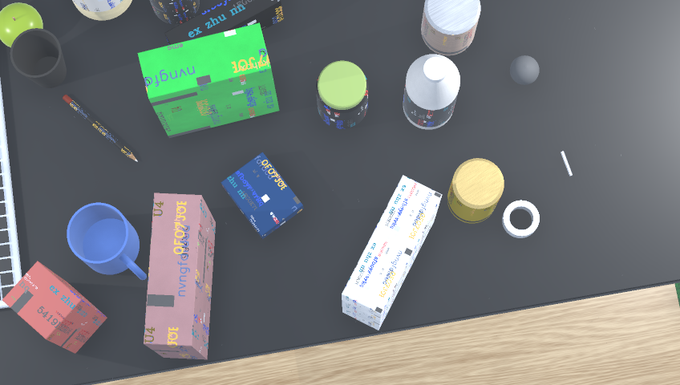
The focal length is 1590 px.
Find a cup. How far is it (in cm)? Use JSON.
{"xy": [38, 57], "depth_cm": 217.4}
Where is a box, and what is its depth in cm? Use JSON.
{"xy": [180, 277], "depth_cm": 192.1}
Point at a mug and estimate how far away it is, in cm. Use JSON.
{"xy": [104, 240], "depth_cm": 213.5}
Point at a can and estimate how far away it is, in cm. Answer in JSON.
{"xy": [450, 25], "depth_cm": 207.6}
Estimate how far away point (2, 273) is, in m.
2.115
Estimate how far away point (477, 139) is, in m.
2.161
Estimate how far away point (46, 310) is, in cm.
191.4
